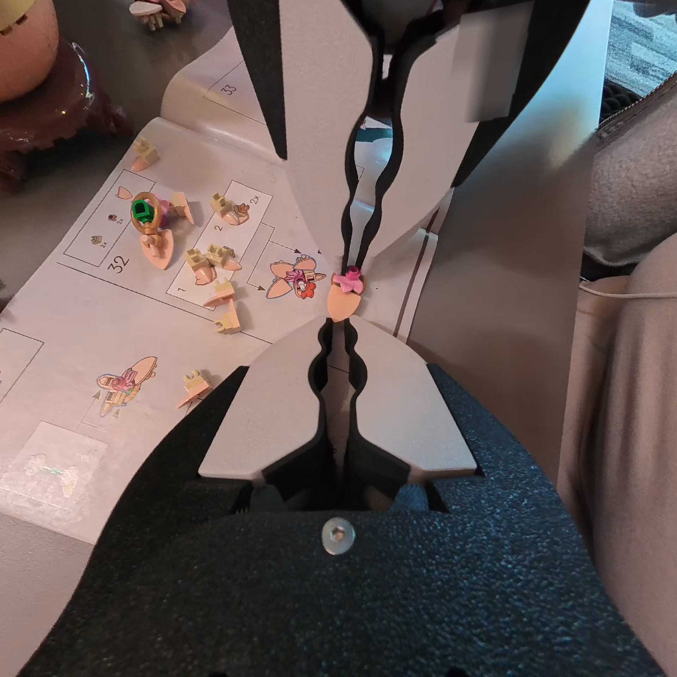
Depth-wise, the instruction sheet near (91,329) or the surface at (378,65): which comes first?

the surface at (378,65)

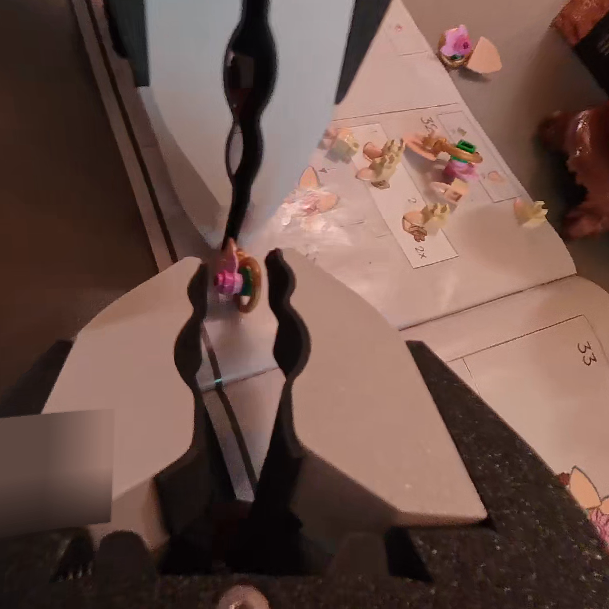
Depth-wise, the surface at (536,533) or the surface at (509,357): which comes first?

the surface at (536,533)

